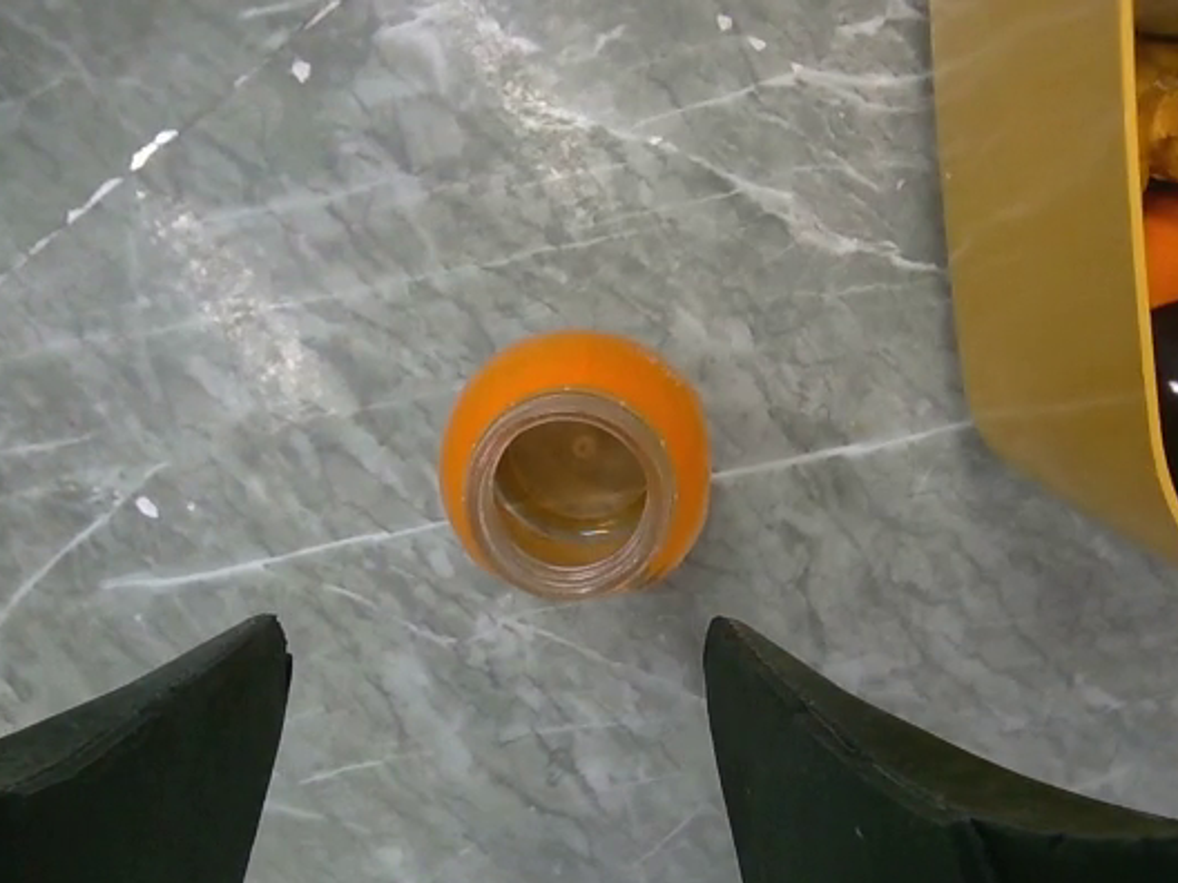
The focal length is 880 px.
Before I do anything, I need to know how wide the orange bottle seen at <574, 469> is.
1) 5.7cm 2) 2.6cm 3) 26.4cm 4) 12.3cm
1) 5.7cm
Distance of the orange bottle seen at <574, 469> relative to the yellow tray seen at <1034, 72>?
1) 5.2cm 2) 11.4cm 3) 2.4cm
2) 11.4cm
